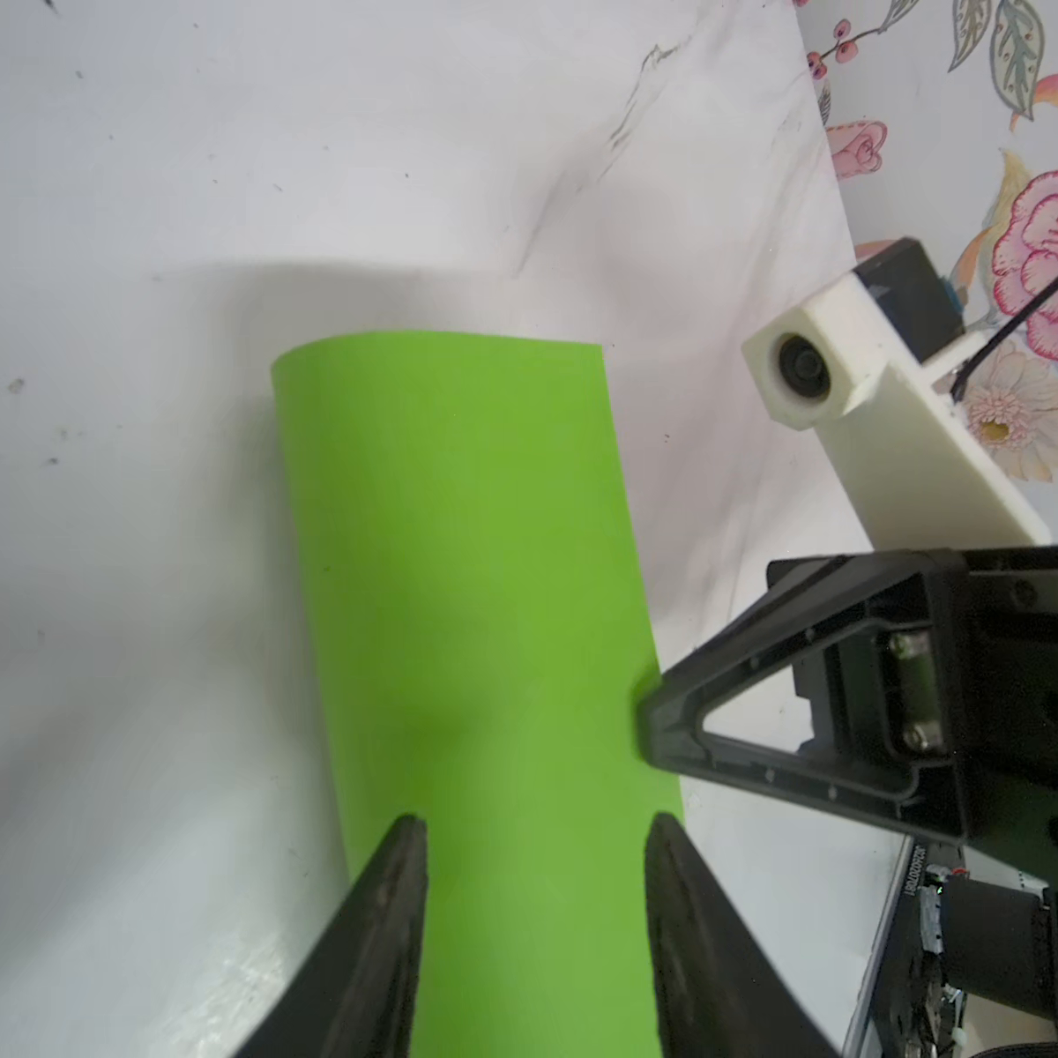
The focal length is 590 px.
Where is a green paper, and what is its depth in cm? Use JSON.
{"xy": [449, 438], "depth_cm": 12.4}
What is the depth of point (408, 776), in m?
0.117
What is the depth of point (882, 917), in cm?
36.8
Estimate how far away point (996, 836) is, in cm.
13.7
